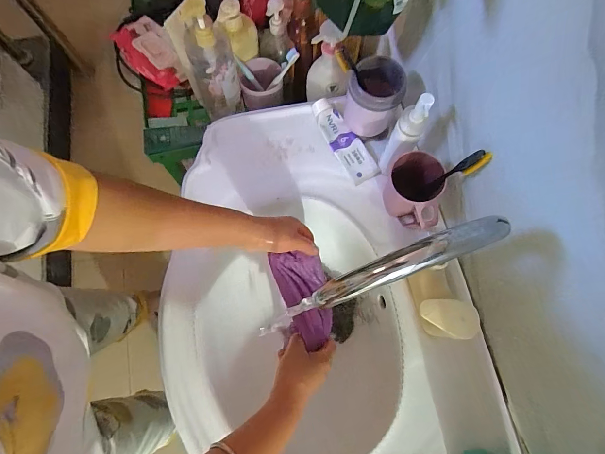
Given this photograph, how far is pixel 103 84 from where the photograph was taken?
1.514 m

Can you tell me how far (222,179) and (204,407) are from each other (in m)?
0.366

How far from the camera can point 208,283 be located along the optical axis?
54.7cm

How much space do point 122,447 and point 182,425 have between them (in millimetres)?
168

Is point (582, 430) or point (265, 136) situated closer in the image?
point (582, 430)

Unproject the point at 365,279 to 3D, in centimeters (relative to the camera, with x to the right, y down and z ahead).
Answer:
(5.0, 4.2, 25.7)

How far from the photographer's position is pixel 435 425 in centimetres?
47.5

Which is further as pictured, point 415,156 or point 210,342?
point 210,342

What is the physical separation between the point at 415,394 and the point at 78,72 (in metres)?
1.825

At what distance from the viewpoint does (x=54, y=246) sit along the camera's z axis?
311 mm

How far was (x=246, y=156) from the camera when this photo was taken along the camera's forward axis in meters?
0.581

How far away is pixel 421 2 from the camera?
1.637ft

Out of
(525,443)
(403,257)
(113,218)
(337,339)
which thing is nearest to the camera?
(403,257)

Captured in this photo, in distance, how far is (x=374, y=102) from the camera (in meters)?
0.482

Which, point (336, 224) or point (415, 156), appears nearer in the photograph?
point (415, 156)

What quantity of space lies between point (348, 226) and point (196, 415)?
377 mm

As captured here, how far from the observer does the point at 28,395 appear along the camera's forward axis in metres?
0.246

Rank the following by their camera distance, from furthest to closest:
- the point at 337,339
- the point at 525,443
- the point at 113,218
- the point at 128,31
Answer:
the point at 128,31 → the point at 337,339 → the point at 525,443 → the point at 113,218

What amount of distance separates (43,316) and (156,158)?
439 millimetres

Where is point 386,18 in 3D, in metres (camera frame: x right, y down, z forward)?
(0.116, -0.286, 0.443)

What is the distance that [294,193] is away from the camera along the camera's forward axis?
57.0 cm

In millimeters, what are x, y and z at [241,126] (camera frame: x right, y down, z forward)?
(-111, -184, 590)

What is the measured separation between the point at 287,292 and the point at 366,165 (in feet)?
0.862
